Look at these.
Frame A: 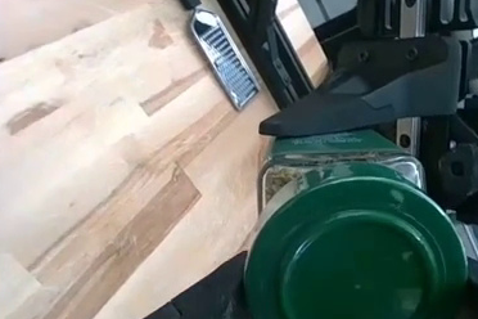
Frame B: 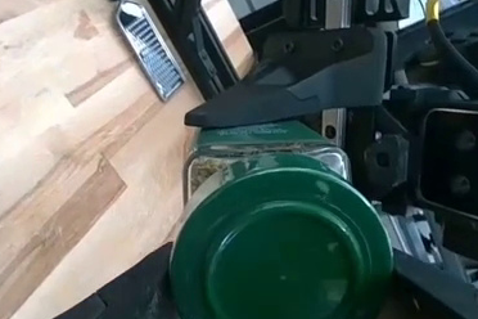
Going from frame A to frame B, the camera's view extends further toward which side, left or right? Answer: right
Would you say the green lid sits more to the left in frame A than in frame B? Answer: no
